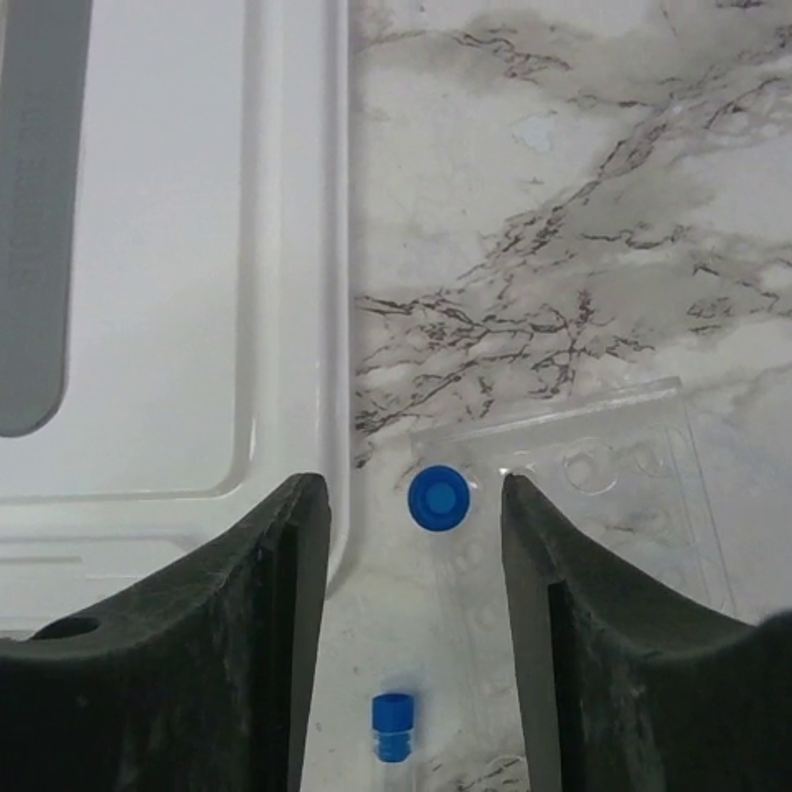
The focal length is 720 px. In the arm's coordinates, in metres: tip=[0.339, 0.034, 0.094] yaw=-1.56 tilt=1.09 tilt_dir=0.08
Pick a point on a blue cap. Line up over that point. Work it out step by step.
Blue cap: at (441, 495)
Where the gripper would land: (412, 491)
Gap right in the image ≈ 0.007 m
Gap up in the image ≈ -0.001 m
Image right, in the arm's axes = (cos(yaw), sin(yaw)) = (cos(-1.56), sin(-1.56)) = (0.011, -1.000)
Image up, in the arm's axes = (-sin(yaw), cos(yaw)) = (1.000, 0.011)
Move = gap right × image right + gap up × image up = 0.007 × (0.011, -1.000) + (-0.001) × (1.000, 0.011) = (-0.001, -0.007) m
New position = tip + move = (0.339, 0.034) + (-0.001, -0.007) = (0.338, 0.027) m
Distance to move = √((-0.001)² + (-0.007)²) = 0.007 m
Lined up before moving (within 0.02 m)? 0.007 < 0.02, so yes
